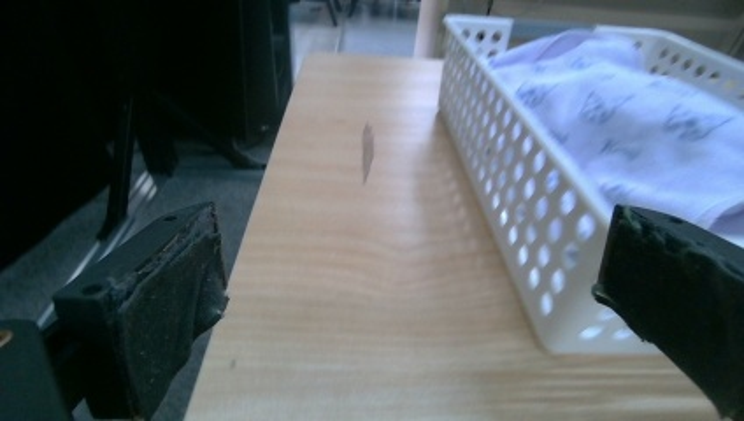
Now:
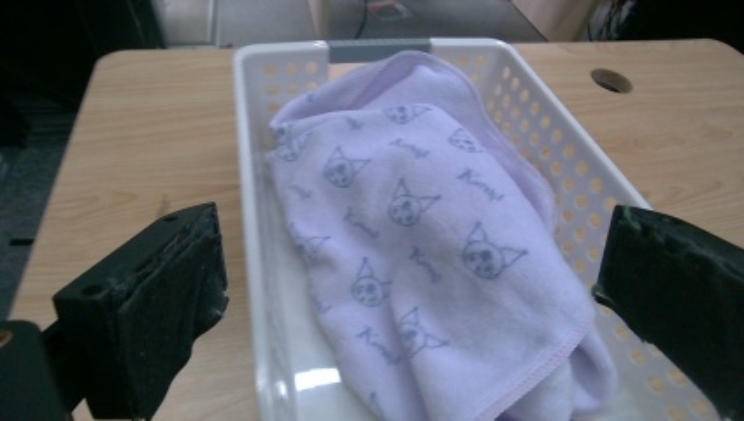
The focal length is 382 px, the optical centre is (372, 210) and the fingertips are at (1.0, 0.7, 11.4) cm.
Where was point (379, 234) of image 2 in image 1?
[569, 136]
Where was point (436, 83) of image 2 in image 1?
[605, 48]
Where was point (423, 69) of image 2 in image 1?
[592, 41]
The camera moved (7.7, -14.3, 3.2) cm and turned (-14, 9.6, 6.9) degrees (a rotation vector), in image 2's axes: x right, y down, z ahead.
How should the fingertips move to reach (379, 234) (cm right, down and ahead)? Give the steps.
In image 1: (569, 136)
Lens distortion: small
With the camera's turn undone = (569, 136) rotated by (14, -9.6, -6.9) degrees = (491, 21)
Parallax in y = 21 - 234 = -213 px
Pixels from centre = 21 - 210 = -189 px
Depth = (focal length * move down - pixels from centre * move ahead) / parallax = (382 * (-14.3) - (-189) * 3.2) / (-213) = (-5462.6 - (-604.8)) / (-213) = -4857.8 / (-213) = 22.8 cm
Right of the camera = (x - centre x) * depth / focal length = (379 - 372) * 22.8 / 382 = 0.4 cm
Down from the camera = (y - centre y) * depth / focal length = (234 - 210) * 22.8 / 382 = 1.4 cm
From the fingertips = (right, down, depth) - fingertips = (0.4, 1.4, 22.8) - (1.0, 0.7, 11.4) = (-0.6, 0.7, 11.4) cm
If I closed now, would that point be between the fingertips? no
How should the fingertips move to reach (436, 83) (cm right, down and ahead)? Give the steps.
In image 1: (605, 48)
Lens distortion: small
With the camera's turn undone = (605, 48) rotated by (14, -9.6, -6.9) degrees = (525, -83)
Parallax in y = -83 - 83 = -166 px
Pixels from centre = -83 - 210 = -293 px
Depth = (focal length * move down - pixels from centre * move ahead) / parallax = (382 * (-14.3) - (-293) * 3.2) / (-166) = (-5462.6 - (-937.6)) / (-166) = -4525 / (-166) = 27.3 cm
Right of the camera = (x - centre x) * depth / focal length = (436 - 372) * 27.3 / 382 = 4.6 cm
Down from the camera = (y - centre y) * depth / focal length = (83 - 210) * 27.3 / 382 = -9.1 cm
From the fingertips = (right, down, depth) - fingertips = (4.6, -9.1, 27.3) - (1.0, 0.7, 11.4) = (3.6, -9.8, 15.9) cm
If I closed now, would that point be between the fingertips? no
